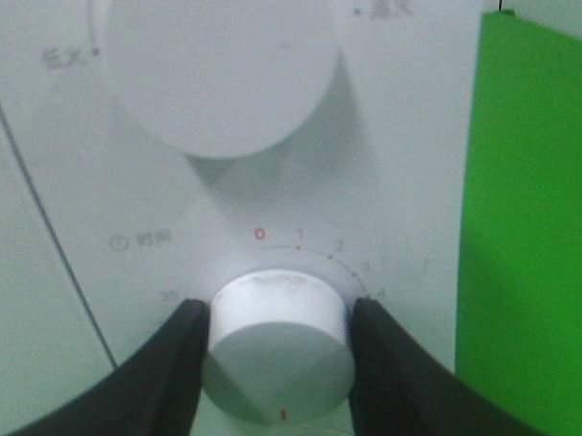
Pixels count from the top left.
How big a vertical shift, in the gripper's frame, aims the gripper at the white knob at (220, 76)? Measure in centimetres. up 6cm
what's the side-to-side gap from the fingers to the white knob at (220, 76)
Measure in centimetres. left 1cm
